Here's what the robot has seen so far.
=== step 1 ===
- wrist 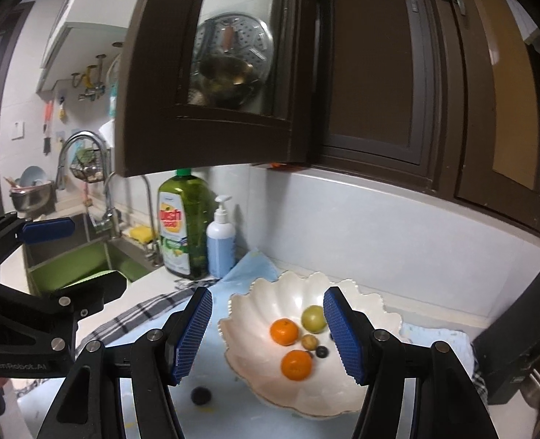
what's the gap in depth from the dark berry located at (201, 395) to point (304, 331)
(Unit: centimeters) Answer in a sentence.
Seen from the camera, point (304, 331) lies further off than the dark berry located at (201, 395) by about 13.9 centimetres.

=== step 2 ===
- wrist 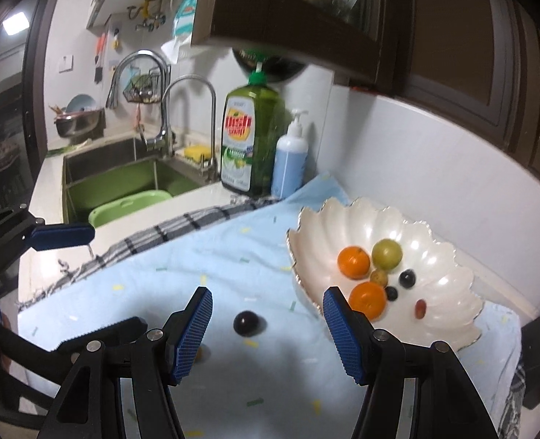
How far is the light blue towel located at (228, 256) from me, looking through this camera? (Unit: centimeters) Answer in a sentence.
The light blue towel located at (228, 256) appears at a camera distance of 29.8 centimetres.

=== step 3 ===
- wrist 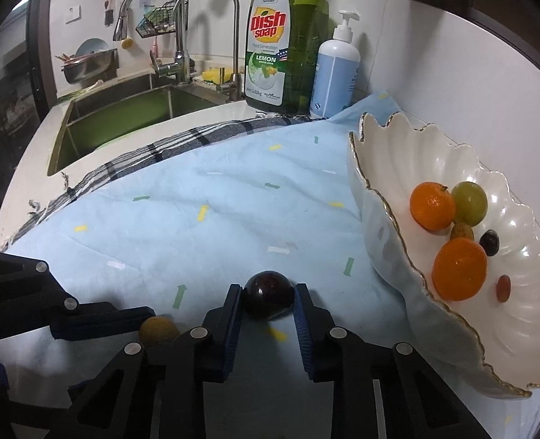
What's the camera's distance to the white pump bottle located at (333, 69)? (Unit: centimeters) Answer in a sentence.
The z-distance from the camera to the white pump bottle located at (333, 69) is 24.4 centimetres.

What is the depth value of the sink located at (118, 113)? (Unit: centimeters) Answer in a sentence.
The camera sees the sink located at (118, 113) at a depth of 47.6 centimetres.

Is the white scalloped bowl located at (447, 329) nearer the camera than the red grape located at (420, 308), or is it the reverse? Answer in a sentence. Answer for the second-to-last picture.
Weighing the white scalloped bowl located at (447, 329) against the red grape located at (420, 308) for camera distance, the nearer is the white scalloped bowl.

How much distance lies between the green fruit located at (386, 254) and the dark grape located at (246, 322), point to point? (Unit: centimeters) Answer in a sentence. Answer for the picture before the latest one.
As the crow flies, the green fruit located at (386, 254) to the dark grape located at (246, 322) is 20.9 centimetres.

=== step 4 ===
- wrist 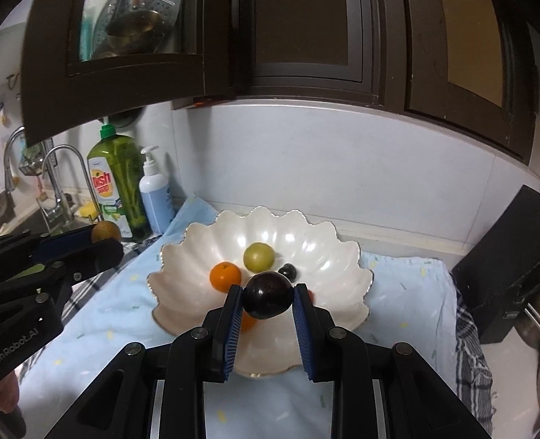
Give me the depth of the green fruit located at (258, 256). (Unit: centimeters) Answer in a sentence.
The green fruit located at (258, 256) is at a depth of 32.0 centimetres.

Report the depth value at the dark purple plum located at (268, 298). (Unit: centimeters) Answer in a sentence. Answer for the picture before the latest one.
Looking through the camera, the dark purple plum located at (268, 298) is about 10.7 centimetres away.

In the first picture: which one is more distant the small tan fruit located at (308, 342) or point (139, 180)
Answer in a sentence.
Looking at the small tan fruit located at (308, 342) and point (139, 180), the one further back is point (139, 180).

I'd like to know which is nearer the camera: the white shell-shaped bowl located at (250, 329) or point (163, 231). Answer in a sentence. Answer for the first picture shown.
The nearer to the camera, of the white shell-shaped bowl located at (250, 329) and point (163, 231), is the white shell-shaped bowl located at (250, 329).

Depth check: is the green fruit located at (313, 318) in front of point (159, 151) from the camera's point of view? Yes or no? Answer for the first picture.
No.

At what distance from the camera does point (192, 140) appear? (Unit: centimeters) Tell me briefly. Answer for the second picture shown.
Along the camera's viewing axis, point (192, 140) is 69.7 centimetres out.

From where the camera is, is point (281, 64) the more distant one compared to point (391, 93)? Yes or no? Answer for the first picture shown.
No.

